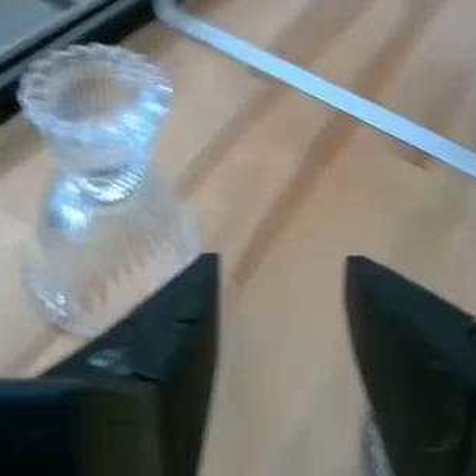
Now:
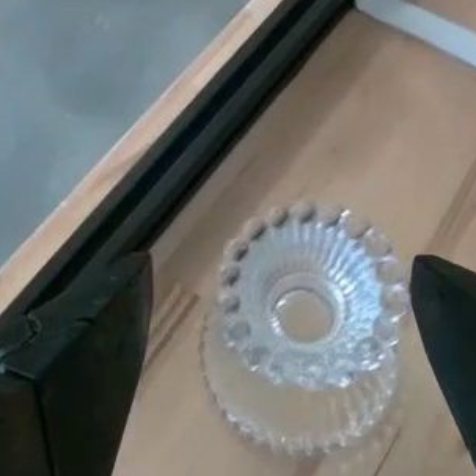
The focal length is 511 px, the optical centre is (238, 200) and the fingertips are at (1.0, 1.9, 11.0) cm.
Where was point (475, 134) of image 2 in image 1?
[236, 100]
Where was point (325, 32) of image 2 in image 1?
[127, 31]
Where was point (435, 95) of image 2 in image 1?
[210, 76]
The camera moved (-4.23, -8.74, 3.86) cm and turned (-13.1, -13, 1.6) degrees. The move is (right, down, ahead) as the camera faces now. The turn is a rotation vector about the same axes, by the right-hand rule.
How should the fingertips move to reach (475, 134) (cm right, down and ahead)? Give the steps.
Same point in image 1: (236, 100)
Lens distortion: small
Corrected for the turn = (236, 100) rotated by (13.1, 13, -1.6) degrees = (354, -36)
Shift in y = -36 - 134 = -170 px
Pixels from centre = -36 - 200 = -236 px
Depth = (focal length * move down - pixels from centre * move ahead) / shift = (511 * (-8.74) - (-236) * 3.86) / (-170) = (-4466.14 - (-910.96)) / (-170) = -3555.18 / (-170) = 20.9 cm
Right of the camera = (x - centre x) * depth / focal length = (475 - 238) * 20.9 / 511 = 9.7 cm
Down from the camera = (y - centre y) * depth / focal length = (134 - 200) * 20.9 / 511 = -2.7 cm
Offset = (right, down, depth) - fingertips = (9.7, -2.7, 20.9) - (1.0, 1.9, 11.0) = (8.7, -4.6, 9.9) cm
Between the fingers? no
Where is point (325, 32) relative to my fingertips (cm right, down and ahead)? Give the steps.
Same point in image 1: (127, 31)
Lens distortion: small
Corrected for the turn = (127, 31) rotated by (13.1, 13, -1.6) degrees = (233, -104)
Shift in y = -104 - 32 = -136 px
Pixels from centre = -104 - 200 = -304 px
Depth = (focal length * move down - pixels from centre * move ahead) / shift = (511 * (-8.74) - (-304) * 3.86) / (-136) = (-4466.14 - (-1173.44)) / (-136) = -3292.7 / (-136) = 24.2 cm
Right of the camera = (x - centre x) * depth / focal length = (325 - 238) * 24.2 / 511 = 4.1 cm
Down from the camera = (y - centre y) * depth / focal length = (32 - 200) * 24.2 / 511 = -8.0 cm
Offset = (right, down, depth) - fingertips = (4.1, -8.0, 24.2) - (1.0, 1.9, 11.0) = (3.1, -9.9, 13.2) cm
Between the fingers? no
